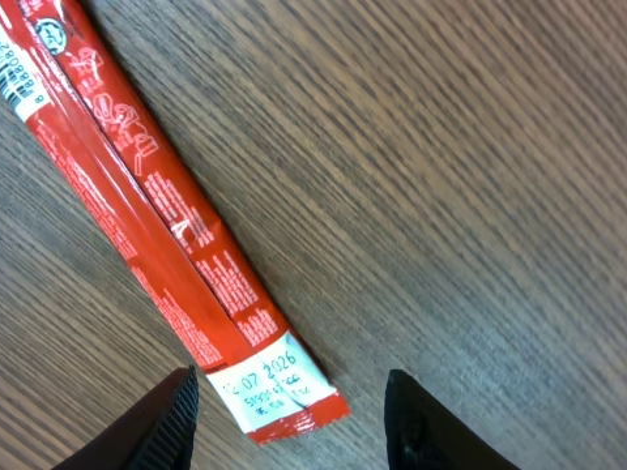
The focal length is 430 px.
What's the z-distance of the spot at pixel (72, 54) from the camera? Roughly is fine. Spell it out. Ten centimetres
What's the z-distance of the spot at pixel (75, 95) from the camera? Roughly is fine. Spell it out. Ten centimetres
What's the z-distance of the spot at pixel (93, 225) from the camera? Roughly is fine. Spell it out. Twelve centimetres
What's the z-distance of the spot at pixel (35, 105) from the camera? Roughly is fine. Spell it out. Ten centimetres
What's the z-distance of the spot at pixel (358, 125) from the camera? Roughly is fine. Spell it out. Eleven centimetres
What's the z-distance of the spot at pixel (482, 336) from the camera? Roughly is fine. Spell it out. Thirteen centimetres
